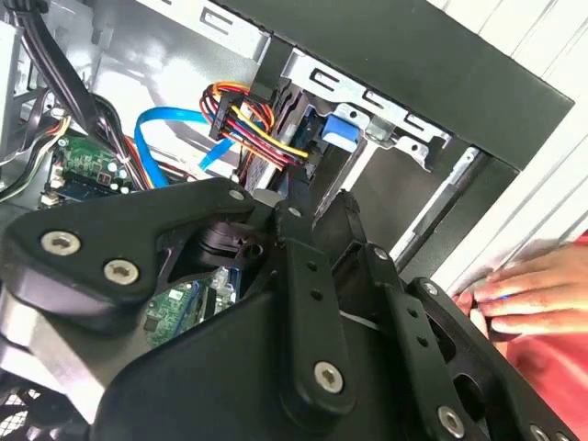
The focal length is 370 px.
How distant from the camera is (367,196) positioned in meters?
0.299

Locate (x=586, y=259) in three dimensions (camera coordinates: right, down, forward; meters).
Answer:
(0.324, 0.045, 0.397)

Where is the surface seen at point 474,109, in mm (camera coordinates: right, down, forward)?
(79, -47, 157)

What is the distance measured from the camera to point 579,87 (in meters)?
0.335

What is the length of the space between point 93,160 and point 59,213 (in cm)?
28.0

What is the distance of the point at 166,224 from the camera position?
0.084 m

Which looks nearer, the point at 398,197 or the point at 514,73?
the point at 514,73

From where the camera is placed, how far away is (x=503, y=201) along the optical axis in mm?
390

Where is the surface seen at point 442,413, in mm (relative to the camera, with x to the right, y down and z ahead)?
(27, 35, 66)

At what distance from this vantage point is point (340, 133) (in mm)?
173

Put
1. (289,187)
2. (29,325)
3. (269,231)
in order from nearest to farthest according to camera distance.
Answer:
(29,325) < (269,231) < (289,187)

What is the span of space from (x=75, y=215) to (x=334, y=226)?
0.091 metres

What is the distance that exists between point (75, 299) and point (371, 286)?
0.073 meters

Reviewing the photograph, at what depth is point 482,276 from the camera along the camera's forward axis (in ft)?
1.456

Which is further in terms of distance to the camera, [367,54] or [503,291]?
[503,291]

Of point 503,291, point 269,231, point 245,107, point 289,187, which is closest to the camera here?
point 269,231

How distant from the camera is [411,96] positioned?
15.2 cm

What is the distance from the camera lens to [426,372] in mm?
73

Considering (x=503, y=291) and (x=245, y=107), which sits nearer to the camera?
(x=245, y=107)

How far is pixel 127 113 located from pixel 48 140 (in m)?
0.065

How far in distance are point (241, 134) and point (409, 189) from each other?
11.9cm

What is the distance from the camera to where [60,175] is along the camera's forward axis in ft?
1.028
